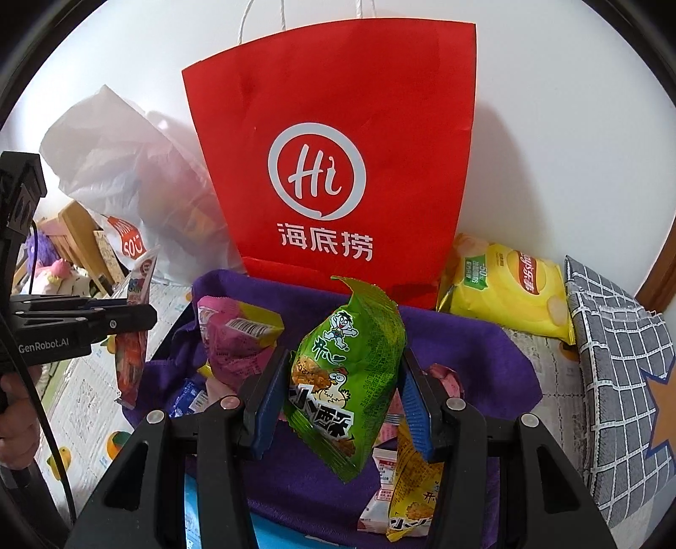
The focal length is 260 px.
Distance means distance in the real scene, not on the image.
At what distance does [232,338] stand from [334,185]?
143 mm

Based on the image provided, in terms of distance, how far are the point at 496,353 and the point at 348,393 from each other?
0.583 feet

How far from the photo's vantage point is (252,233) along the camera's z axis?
25.6cm

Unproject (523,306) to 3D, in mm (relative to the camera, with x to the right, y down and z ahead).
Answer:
(192, 20, 228)

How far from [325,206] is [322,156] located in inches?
1.68

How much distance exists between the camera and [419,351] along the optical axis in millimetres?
237

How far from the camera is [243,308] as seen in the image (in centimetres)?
20.7

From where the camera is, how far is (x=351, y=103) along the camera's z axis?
0.447ft

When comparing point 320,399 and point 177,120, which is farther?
point 177,120

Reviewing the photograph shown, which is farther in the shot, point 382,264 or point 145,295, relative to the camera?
point 382,264

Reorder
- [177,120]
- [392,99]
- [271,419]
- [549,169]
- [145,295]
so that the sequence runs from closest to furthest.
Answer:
[271,419]
[392,99]
[145,295]
[549,169]
[177,120]

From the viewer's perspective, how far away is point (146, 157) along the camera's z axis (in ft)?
0.650

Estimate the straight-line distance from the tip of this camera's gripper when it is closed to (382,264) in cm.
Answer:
11.7

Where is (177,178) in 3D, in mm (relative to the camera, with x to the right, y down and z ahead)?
(-195, -128, 240)

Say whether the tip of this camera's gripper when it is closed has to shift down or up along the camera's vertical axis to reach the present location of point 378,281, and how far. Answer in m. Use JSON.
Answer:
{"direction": "up", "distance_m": 0.042}

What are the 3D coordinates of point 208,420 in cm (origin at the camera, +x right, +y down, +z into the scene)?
(-4.1, 4.0, 6.3)

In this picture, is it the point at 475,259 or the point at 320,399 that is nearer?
the point at 320,399

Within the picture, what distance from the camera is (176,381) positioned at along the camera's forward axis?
0.216 m

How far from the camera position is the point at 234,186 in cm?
21.5

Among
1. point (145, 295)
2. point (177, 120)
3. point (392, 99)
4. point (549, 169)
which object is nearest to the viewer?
point (392, 99)

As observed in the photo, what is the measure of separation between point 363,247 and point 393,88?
5.18 inches

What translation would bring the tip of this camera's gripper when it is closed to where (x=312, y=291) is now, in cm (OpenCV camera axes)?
(-3.2, -3.3, 13.2)

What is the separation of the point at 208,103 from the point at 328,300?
21.8cm

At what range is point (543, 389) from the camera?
0.192 metres

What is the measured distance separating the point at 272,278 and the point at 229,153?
14.9 cm

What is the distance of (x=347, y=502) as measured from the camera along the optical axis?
0.149 meters

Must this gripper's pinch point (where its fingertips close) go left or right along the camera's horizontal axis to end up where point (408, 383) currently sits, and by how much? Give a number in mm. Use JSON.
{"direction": "right", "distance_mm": 24}
